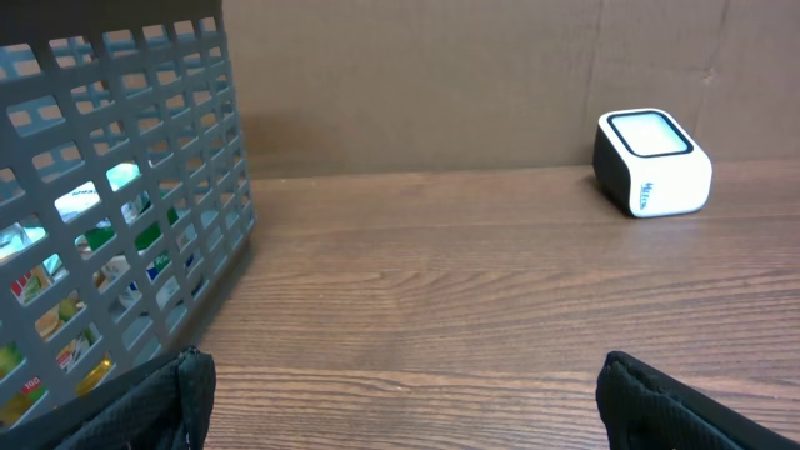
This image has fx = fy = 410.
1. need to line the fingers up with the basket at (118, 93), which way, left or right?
left
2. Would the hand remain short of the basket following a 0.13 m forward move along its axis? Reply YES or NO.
YES
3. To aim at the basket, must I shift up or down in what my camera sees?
up
